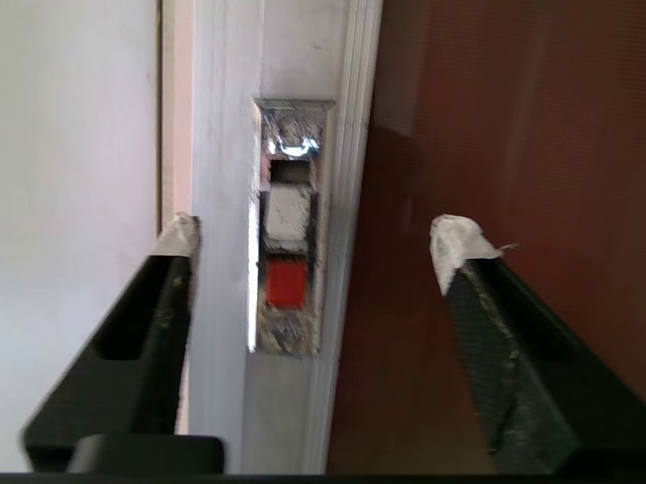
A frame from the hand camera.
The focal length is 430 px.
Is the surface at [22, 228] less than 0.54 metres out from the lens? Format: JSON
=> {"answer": true}
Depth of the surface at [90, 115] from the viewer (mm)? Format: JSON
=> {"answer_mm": 378}
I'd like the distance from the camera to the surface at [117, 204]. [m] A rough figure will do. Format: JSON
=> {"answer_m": 0.40}
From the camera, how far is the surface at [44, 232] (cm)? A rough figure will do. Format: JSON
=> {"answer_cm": 41}
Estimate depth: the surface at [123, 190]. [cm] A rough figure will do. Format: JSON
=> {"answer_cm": 40}
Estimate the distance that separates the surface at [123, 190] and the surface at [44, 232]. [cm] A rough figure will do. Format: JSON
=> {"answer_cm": 10}
